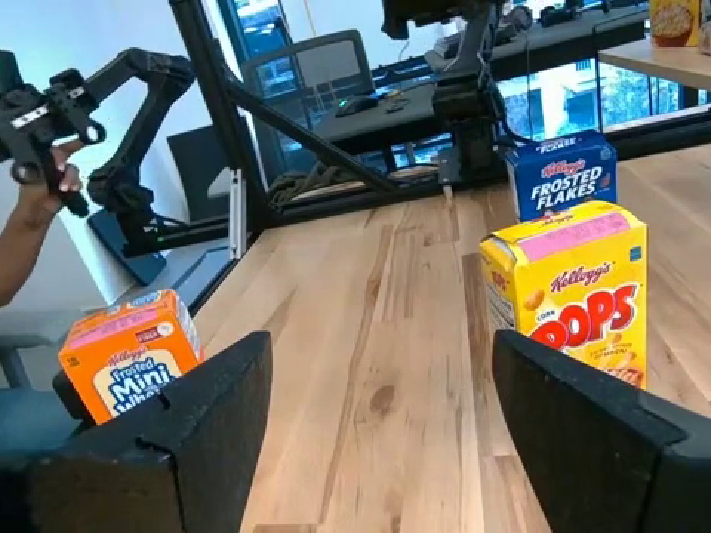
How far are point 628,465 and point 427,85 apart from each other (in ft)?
4.636

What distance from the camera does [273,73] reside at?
183.2 centimetres

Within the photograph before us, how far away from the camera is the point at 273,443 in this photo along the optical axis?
34.4 centimetres

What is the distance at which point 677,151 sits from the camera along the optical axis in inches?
25.35

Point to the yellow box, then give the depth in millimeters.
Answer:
(571, 302), 249 millimeters

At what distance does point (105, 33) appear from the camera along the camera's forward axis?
2.990m

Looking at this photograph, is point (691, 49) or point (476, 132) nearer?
point (691, 49)

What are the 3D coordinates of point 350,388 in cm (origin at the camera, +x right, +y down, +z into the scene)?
(-0.4, 9.6, 37.7)

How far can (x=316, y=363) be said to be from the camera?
420 millimetres

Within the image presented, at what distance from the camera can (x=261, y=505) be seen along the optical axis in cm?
29.6

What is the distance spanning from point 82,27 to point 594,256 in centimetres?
342.0

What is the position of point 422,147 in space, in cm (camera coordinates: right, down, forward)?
(15.2, -27.1, 109.8)

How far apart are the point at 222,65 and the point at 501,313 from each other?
0.615 metres

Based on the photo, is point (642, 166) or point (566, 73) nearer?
point (642, 166)

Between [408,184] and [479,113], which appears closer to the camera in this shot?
[479,113]

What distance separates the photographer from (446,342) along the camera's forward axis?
400 mm

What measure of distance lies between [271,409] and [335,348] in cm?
8.2

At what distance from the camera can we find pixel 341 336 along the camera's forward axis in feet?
1.467
